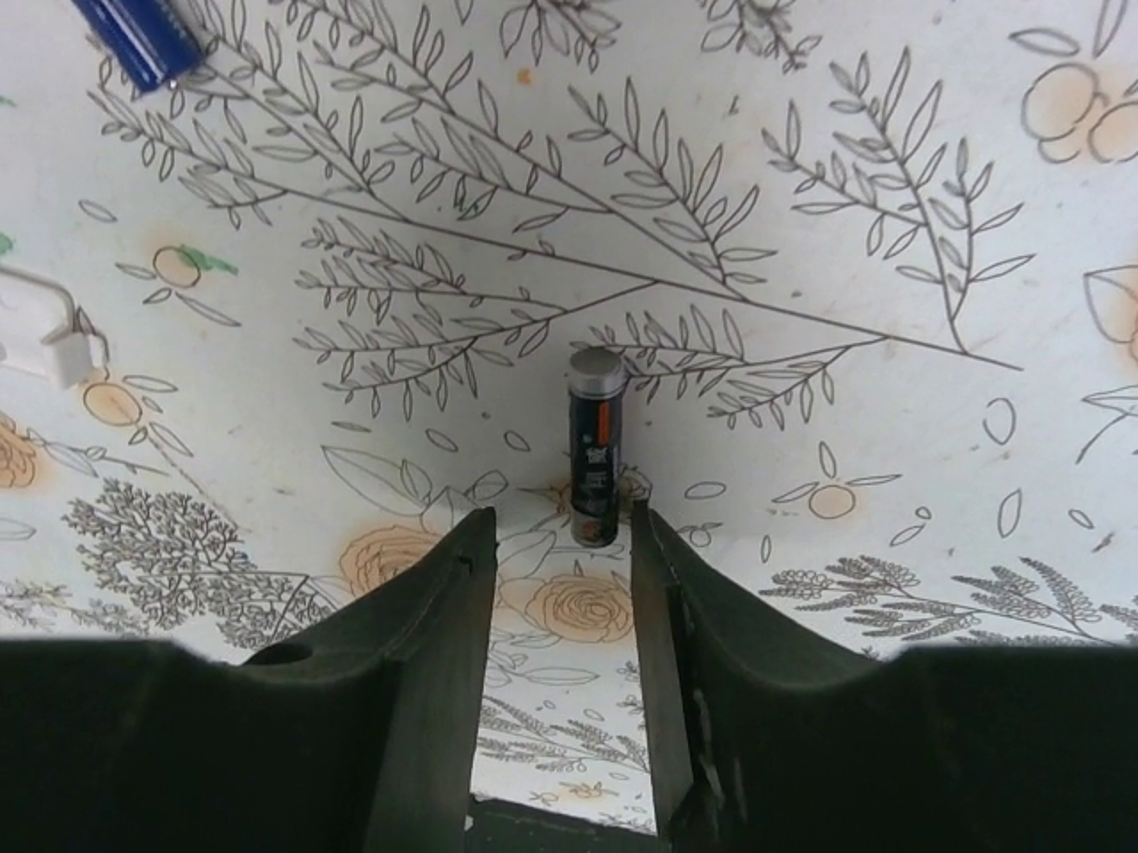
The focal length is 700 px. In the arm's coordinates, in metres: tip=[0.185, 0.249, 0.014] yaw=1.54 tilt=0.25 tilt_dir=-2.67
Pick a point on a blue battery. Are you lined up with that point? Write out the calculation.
Blue battery: pixel (144, 34)
Spot straight below the gripper: (565, 514)
Error right in the image ≈ -0.055 m
Error up in the image ≈ 0.092 m
Image right, in the arm's axes = (cos(yaw), sin(yaw)) = (cos(1.54), sin(1.54)) = (0.031, 1.000)
Image up, in the arm's axes = (-sin(yaw), cos(yaw)) = (-1.000, 0.031)
Move = error right × image right + error up × image up = -0.055 × (0.031, 1.000) + 0.092 × (-1.000, 0.031) = (-0.094, -0.052) m
Target = tip + move = (0.185, 0.249) + (-0.094, -0.052) = (0.091, 0.197) m
Distance to move = √((-0.094)² + (-0.052)²) = 0.107 m
Lined up (within 0.02 m)? 0.107 ≥ 0.02, so no
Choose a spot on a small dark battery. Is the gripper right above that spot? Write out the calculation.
Small dark battery: pixel (598, 377)
Spot straight below the gripper: (565, 514)
Error right in the image ≈ 0.007 m
Error up in the image ≈ 0.040 m
Image right, in the arm's axes = (cos(yaw), sin(yaw)) = (cos(1.54), sin(1.54)) = (0.031, 1.000)
Image up, in the arm's axes = (-sin(yaw), cos(yaw)) = (-1.000, 0.031)
Move = error right × image right + error up × image up = 0.007 × (0.031, 1.000) + 0.040 × (-1.000, 0.031) = (-0.040, 0.008) m
Target = tip + move = (0.185, 0.249) + (-0.040, 0.008) = (0.145, 0.257) m
Distance to move = √((-0.040)² + 0.008²) = 0.041 m
Lined up (within 0.02 m)? 0.041 ≥ 0.02, so no
